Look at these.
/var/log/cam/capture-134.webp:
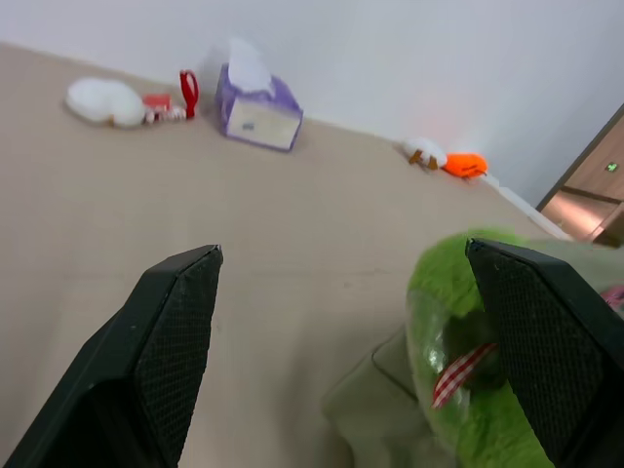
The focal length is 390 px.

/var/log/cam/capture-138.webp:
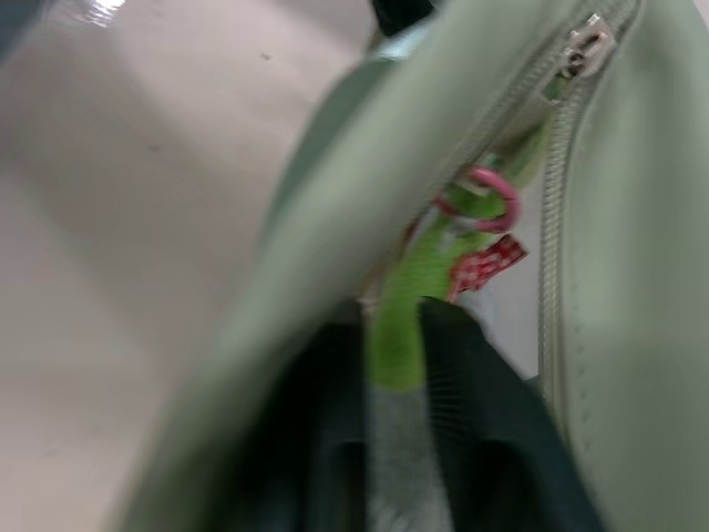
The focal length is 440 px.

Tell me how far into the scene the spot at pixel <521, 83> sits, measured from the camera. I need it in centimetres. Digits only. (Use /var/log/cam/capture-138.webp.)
7.3
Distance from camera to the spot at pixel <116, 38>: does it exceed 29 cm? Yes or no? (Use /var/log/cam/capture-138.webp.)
no
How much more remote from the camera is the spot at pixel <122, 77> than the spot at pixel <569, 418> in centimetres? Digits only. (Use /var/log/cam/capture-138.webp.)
14.1
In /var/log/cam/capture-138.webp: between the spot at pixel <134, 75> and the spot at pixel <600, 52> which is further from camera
spot at pixel <134, 75>
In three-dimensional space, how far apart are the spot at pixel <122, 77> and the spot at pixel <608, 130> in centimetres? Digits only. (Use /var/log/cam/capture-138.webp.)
22.0
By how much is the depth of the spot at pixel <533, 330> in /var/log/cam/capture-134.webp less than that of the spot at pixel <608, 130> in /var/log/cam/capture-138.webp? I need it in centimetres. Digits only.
2.2
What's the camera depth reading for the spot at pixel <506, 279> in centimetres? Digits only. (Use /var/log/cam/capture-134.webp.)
8.6
